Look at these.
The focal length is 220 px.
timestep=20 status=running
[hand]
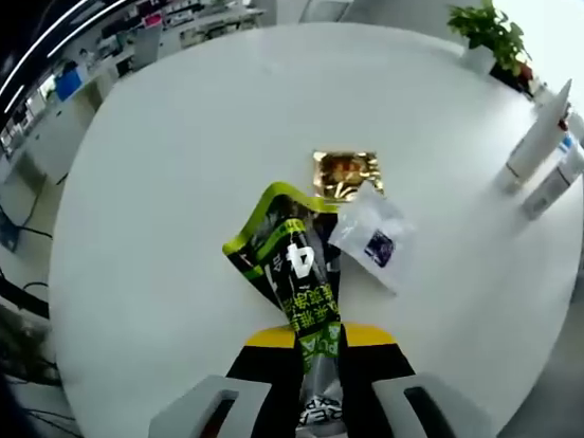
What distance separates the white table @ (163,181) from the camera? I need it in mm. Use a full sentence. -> The camera sees the white table @ (163,181) at a depth of 214 mm.
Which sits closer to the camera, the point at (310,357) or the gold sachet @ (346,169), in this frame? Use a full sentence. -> Between the point at (310,357) and the gold sachet @ (346,169), the one closer to the camera is the point at (310,357).
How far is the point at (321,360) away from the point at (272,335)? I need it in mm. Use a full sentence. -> The direct distance between the point at (321,360) and the point at (272,335) works out to 25 mm.
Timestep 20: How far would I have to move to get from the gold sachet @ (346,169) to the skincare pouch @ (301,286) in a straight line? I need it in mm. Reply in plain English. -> Straight-line distance, the gold sachet @ (346,169) to the skincare pouch @ (301,286): 139 mm.
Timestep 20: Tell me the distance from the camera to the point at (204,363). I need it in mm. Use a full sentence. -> The depth of the point at (204,363) is 124 mm.
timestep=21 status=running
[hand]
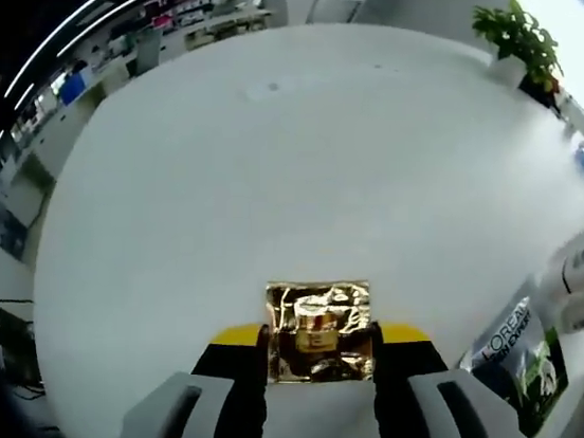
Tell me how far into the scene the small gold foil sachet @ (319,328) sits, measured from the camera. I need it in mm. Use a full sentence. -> The camera sees the small gold foil sachet @ (319,328) at a depth of 117 mm.
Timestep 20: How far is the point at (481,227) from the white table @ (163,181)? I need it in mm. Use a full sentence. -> Going straight from the point at (481,227) to the white table @ (163,181) covers 334 mm.
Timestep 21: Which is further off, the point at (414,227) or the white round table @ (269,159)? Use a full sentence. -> In terms of distance to the camera, between the point at (414,227) and the white round table @ (269,159) the larger belongs to the white round table @ (269,159).
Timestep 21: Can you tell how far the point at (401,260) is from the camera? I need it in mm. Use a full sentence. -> The point at (401,260) has a depth from the camera of 134 mm.
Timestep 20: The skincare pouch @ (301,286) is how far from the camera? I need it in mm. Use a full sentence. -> The skincare pouch @ (301,286) is at a depth of 98 mm.
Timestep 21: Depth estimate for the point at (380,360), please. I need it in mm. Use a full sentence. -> The distance between the lens and the point at (380,360) is 68 mm.
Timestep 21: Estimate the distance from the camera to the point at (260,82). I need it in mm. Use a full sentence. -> The distance from the camera to the point at (260,82) comes out to 289 mm.
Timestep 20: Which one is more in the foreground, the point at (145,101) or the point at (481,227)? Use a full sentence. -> From the camera's viewpoint, the closer of the point at (145,101) and the point at (481,227) is the point at (481,227).
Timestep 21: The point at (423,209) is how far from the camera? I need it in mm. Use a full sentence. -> The point at (423,209) has a depth from the camera of 153 mm.
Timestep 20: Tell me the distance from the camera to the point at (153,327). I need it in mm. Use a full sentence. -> The camera sees the point at (153,327) at a depth of 137 mm.
